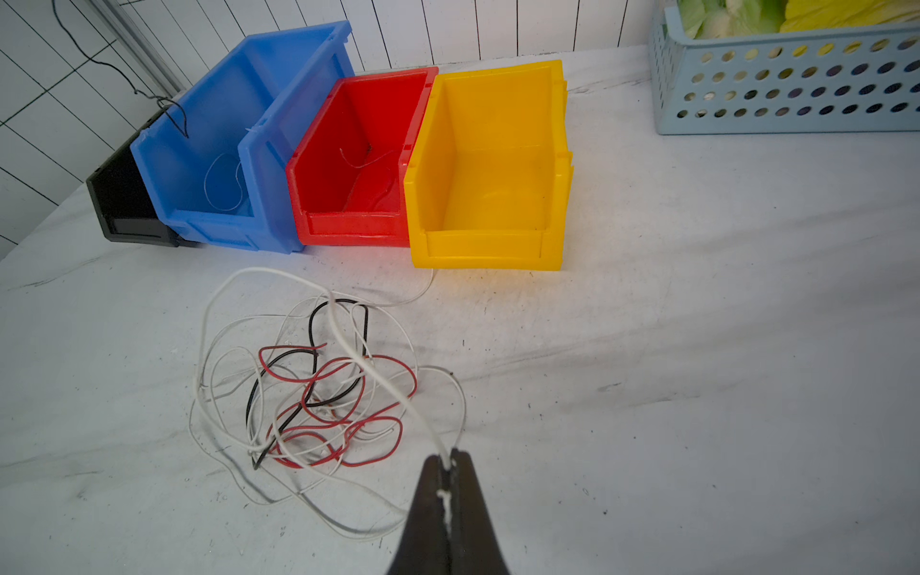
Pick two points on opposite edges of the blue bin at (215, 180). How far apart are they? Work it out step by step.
Physical span ≈ 25.1 cm
Edge pixels: (203, 242), (265, 33)
Span in pixels = √((265 - 203)² + (242 - 33)²) = 218 px
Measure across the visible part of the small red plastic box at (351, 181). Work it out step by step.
Physical span ≈ 18.5 cm
Edge pixels: (341, 245), (369, 75)
Span in pixels = √((369 - 341)² + (245 - 75)²) = 172 px
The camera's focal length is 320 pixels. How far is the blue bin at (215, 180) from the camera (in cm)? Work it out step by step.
Distance = focal length · physical span / span in pixels = 320 · 25.1 / 218 = 36.8 cm
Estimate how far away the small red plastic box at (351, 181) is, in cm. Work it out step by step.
Distance = focal length · physical span / span in pixels = 320 · 18.5 / 172 = 34.4 cm
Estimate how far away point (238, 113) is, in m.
0.40
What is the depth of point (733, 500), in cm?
17.9
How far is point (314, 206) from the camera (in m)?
0.32
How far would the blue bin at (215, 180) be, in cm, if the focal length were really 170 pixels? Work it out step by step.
Distance = focal length · physical span / span in pixels = 170 · 25.1 / 218 = 19.6 cm
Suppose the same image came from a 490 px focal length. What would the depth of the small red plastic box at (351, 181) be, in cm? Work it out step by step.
Distance = focal length · physical span / span in pixels = 490 · 18.5 / 172 = 52.7 cm
